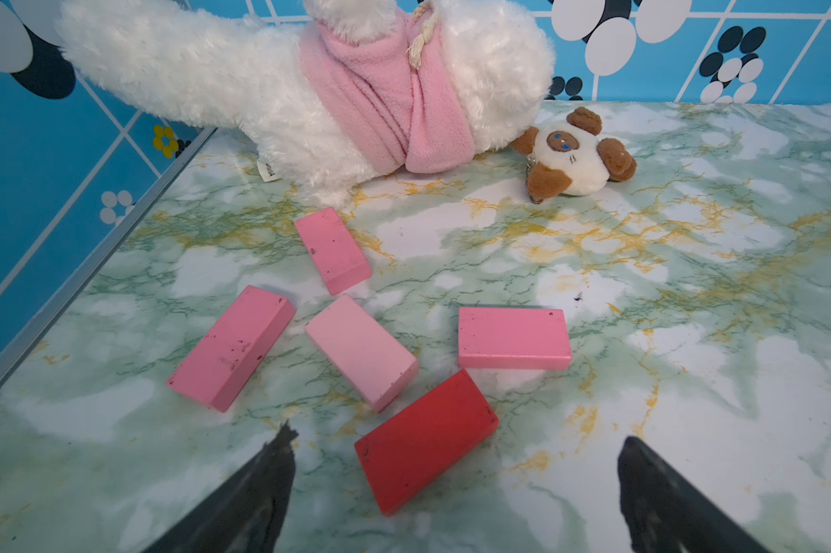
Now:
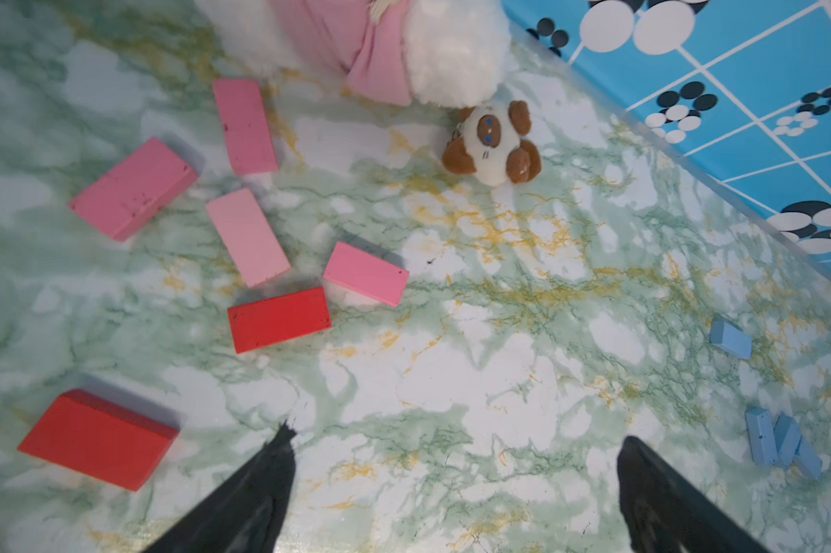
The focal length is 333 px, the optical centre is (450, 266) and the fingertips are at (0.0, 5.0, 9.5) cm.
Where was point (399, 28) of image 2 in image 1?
[440, 60]
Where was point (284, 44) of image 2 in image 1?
[345, 144]
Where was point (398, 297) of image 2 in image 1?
[568, 348]
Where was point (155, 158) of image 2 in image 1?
[250, 302]
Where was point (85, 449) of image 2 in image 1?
out of view
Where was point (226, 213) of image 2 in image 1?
[330, 326]
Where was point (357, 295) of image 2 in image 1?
[511, 372]
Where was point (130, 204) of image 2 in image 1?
[228, 356]
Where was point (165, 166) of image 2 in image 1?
[260, 305]
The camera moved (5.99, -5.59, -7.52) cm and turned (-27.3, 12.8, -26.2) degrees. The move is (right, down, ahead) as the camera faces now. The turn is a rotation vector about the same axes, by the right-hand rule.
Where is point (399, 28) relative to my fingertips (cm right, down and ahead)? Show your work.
Match in image 1: (440, 60)
Lens distortion: small
Corrected for the turn = (440, 60) rotated by (27.3, -12.8, 26.2) degrees = (539, -268)
Disparity in y = -268 - 28 = -296 px
Pixels from centre = -268 - 266 = -534 px
Depth = (focal length * move down - pixels from centre * move ahead) / disparity = (333 * (-5.59) - (-534) * (-7.52)) / (-296) = (-1861.47 - 4015.68) / (-296) = -5877.15 / (-296) = 19.9 cm
Right of the camera ~ -3.1 cm
Down from the camera ~ -13.4 cm
Offset = (right, down, depth) - fingertips = (-3.1, -13.4, 19.9) - (0.0, 5.0, 9.5) = (-3.1, -18.4, 10.4) cm
Is that point where the fingertips would close? no
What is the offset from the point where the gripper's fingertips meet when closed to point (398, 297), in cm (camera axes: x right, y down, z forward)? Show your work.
Match in image 1: (568, 348)
Lens distortion: small
Corrected for the turn = (568, 348) rotated by (27.3, -12.8, 26.2) degrees = (479, 216)
Disparity in x = 479 - 398 = 81 px
Pixels from centre = 479 - 450 = 29 px
Depth = (focal length * move right - pixels from centre * move ahead) / disparity = (333 * 5.99 - 29 * (-7.52)) / 81 = (1994.67 - (-218.08)) / 81 = 2212.75 / 81 = 27.3 cm
Right of the camera ~ -4.2 cm
Down from the camera ~ 2.3 cm
Offset = (right, down, depth) - fingertips = (-4.2, 2.3, 27.3) - (0.0, 5.0, 9.5) = (-4.2, -2.7, 17.8) cm
Is that point where the fingertips would close? no
